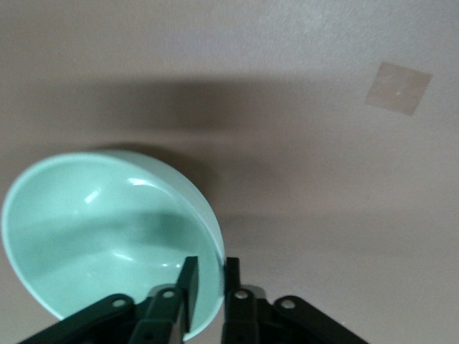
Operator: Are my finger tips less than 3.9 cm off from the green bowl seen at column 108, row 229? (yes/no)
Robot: no
